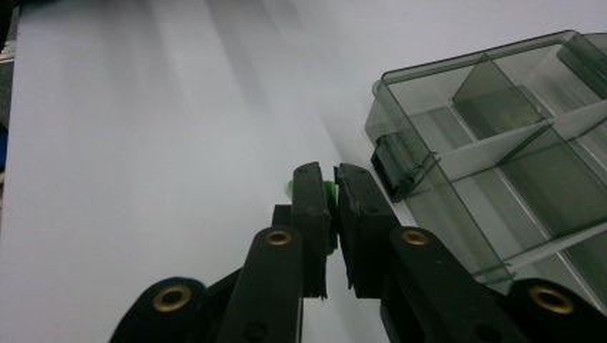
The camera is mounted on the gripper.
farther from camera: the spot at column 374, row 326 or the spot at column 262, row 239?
The spot at column 374, row 326
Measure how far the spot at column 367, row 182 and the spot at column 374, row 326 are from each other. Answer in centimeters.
7.8 cm
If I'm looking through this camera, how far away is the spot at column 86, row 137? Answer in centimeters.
17.0 cm
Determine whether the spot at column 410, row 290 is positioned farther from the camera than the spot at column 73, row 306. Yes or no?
No
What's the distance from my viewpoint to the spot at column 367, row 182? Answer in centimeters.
9.0 cm
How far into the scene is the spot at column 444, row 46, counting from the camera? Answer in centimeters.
22.7 cm
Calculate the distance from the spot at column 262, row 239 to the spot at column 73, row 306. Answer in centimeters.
11.5 cm
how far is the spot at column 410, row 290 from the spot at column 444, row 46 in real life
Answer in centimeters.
22.0 cm
